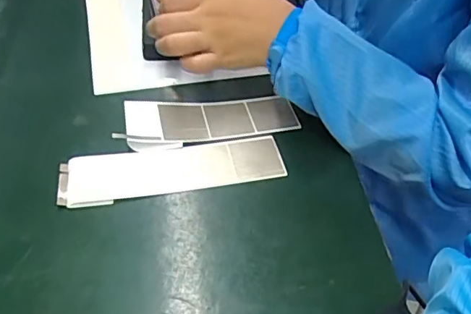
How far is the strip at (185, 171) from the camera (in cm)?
46.2
